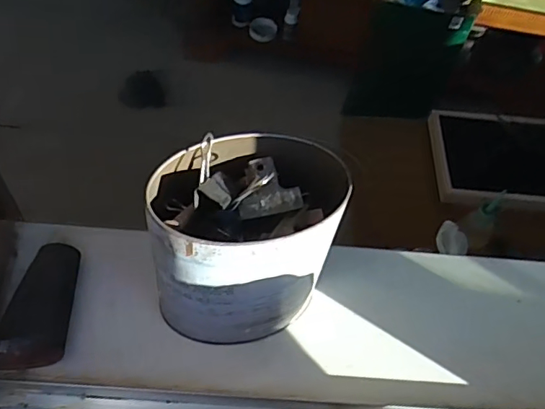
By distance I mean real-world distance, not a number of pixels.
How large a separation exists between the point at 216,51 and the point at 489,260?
4.881ft

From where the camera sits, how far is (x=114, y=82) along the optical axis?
174.5cm

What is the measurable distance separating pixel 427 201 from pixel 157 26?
137.3 cm

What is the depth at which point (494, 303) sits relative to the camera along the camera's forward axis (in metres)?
0.44

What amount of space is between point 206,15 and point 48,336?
1.57 metres

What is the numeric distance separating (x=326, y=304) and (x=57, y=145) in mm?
1573

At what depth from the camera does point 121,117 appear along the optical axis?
1.75 meters

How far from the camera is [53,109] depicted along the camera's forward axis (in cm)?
175.7

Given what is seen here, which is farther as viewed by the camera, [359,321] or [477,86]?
[477,86]

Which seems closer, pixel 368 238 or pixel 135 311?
pixel 135 311

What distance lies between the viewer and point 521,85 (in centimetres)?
177.6

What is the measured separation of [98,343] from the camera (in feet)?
1.22

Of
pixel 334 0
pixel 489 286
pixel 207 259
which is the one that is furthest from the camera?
pixel 334 0

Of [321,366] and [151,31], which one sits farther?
[151,31]

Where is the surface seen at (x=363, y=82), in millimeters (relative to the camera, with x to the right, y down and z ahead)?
(267, -363, 1626)

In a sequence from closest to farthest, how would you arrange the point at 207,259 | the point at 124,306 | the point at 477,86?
the point at 207,259
the point at 124,306
the point at 477,86

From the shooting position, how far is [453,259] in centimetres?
45.5

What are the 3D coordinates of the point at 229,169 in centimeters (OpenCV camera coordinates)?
(-2.9, -2.2, 33.9)

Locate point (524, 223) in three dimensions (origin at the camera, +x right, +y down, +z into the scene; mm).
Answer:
(351, 29, 765)

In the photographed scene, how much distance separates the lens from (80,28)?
2016mm

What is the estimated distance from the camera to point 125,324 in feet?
1.26

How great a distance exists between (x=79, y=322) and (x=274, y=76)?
146.2 cm

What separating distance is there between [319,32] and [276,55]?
0.18 meters
